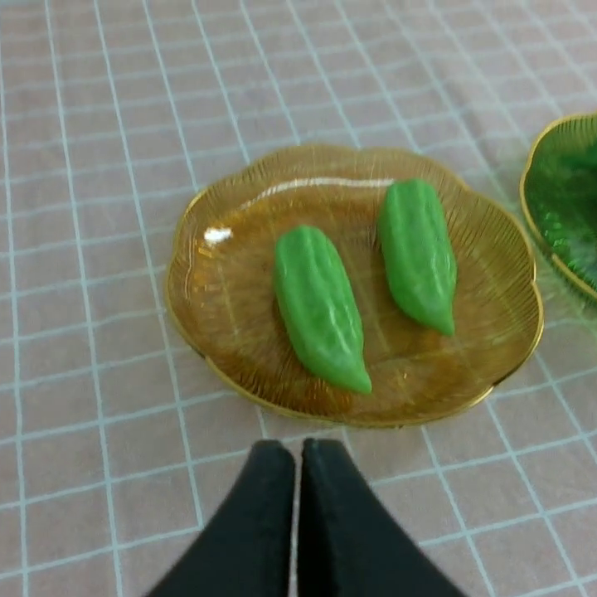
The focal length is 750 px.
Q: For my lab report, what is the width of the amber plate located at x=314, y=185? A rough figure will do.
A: approx. 24 cm
